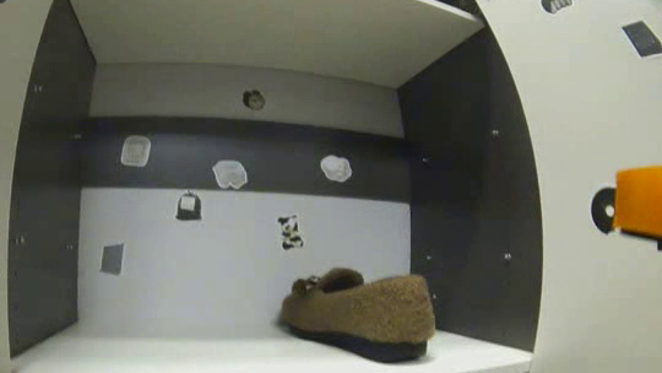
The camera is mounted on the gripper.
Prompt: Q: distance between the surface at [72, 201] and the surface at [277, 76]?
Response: about 363 millimetres

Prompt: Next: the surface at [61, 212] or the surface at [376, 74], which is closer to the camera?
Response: the surface at [61, 212]

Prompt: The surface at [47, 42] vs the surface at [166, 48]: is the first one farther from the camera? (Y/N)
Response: N

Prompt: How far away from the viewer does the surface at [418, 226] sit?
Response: about 591 millimetres

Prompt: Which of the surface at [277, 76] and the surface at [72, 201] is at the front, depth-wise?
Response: the surface at [72, 201]

